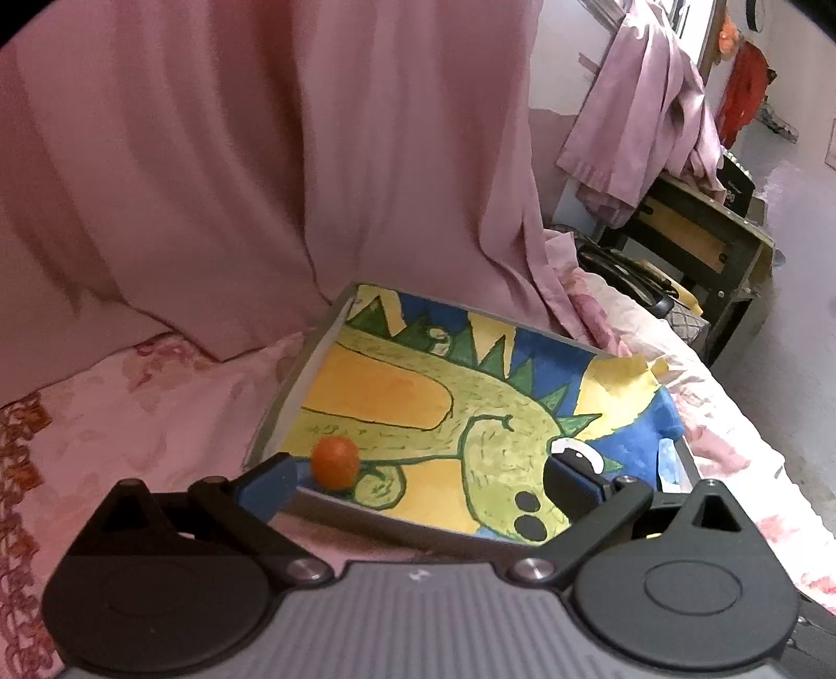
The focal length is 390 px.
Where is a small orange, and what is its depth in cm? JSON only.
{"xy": [335, 456], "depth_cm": 21.4}
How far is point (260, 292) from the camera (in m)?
0.37
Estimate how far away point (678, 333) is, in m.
0.49
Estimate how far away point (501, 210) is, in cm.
44.2
